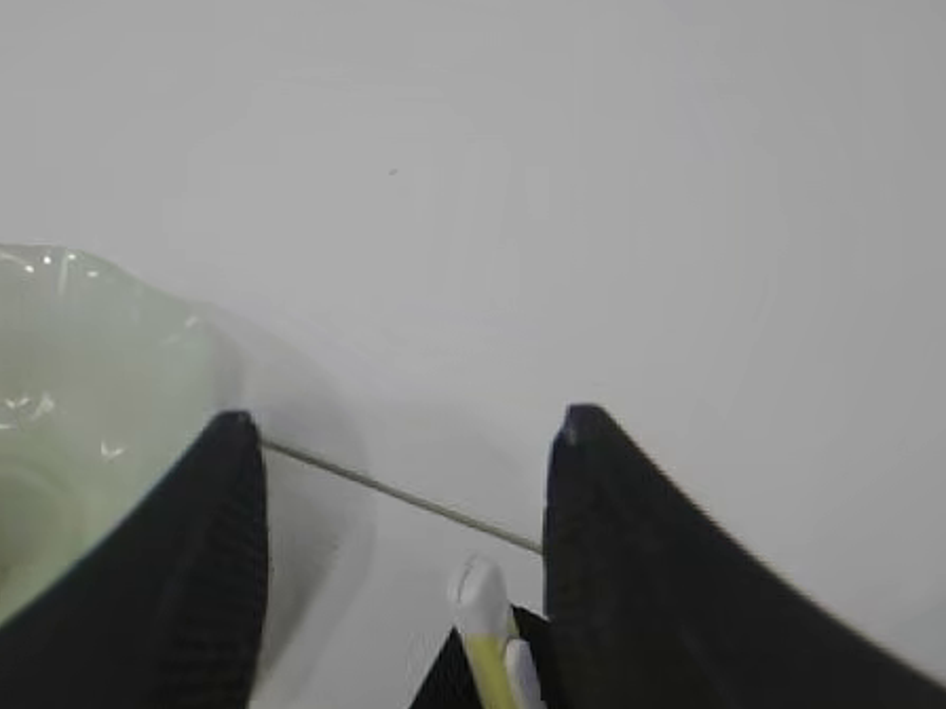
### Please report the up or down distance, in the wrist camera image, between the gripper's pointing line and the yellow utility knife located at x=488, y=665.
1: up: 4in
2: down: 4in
2

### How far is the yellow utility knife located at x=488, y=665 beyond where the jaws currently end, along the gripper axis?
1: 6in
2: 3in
2

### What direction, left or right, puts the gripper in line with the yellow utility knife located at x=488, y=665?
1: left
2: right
2

